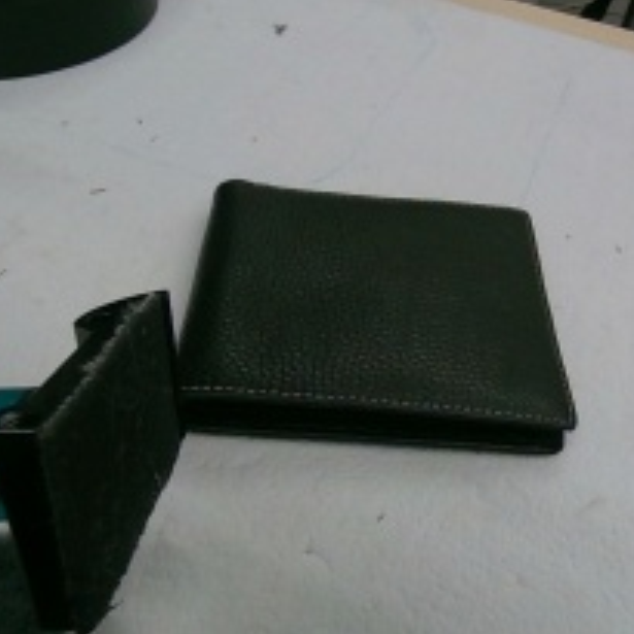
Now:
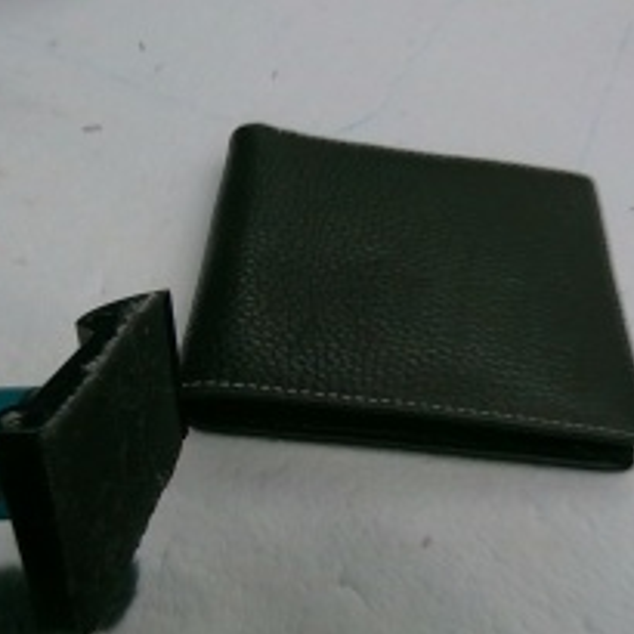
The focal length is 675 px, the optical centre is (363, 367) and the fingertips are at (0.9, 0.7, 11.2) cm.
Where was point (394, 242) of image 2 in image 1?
[351, 271]
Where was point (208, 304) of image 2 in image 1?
[194, 326]
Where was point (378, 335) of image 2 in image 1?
[336, 345]
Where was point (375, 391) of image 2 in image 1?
[333, 390]
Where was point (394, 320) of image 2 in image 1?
[350, 333]
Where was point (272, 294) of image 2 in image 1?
[247, 316]
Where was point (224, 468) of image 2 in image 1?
[209, 462]
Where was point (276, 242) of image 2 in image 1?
[251, 275]
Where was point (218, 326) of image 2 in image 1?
[202, 342]
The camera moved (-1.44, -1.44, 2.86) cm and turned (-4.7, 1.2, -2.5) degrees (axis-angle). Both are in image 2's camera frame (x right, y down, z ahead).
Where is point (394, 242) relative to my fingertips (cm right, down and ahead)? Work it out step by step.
In image 1: (351, 271)
Lens distortion: small
With the camera's turn undone = (351, 271) rotated by (4.7, -1.2, 2.5) degrees = (342, 213)
Parallax in x = 342 - 394 = -52 px
Pixels from centre = 342 - 363 = -21 px
Depth = (focal length * move right - pixels from centre * move ahead) / parallax = (675 * (-1.44) - (-21) * 2.86) / (-52) = (-972 - (-60.06)) / (-52) = -911.94 / (-52) = 17.5 cm
Right of the camera = (x - centre x) * depth / focal length = (394 - 363) * 17.5 / 675 = 0.8 cm
Down from the camera = (y - centre y) * depth / focal length = (242 - 367) * 17.5 / 675 = -3.2 cm
Offset = (right, down, depth) - fingertips = (0.8, -3.2, 17.5) - (0.9, 0.7, 11.2) = (-0.1, -3.9, 6.3) cm
Is that point where the fingertips would close? no
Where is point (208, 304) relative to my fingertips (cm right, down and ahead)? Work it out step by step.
In image 1: (194, 326)
Lens distortion: small
With the camera's turn undone = (194, 326) rotated by (4.7, -1.2, 2.5) degrees = (181, 262)
Parallax in y = 262 - 304 = -42 px
Pixels from centre = 262 - 367 = -105 px
Depth = (focal length * move down - pixels from centre * move ahead) / parallax = (675 * (-1.44) - (-105) * 2.86) / (-42) = (-972 - (-300.3)) / (-42) = -671.7 / (-42) = 16.0 cm
Right of the camera = (x - centre x) * depth / focal length = (208 - 363) * 16.0 / 675 = -3.7 cm
Down from the camera = (y - centre y) * depth / focal length = (304 - 367) * 16.0 / 675 = -1.5 cm
Offset = (right, down, depth) - fingertips = (-3.7, -1.5, 16.0) - (0.9, 0.7, 11.2) = (-4.6, -2.2, 4.8) cm
Is that point where the fingertips would close? no
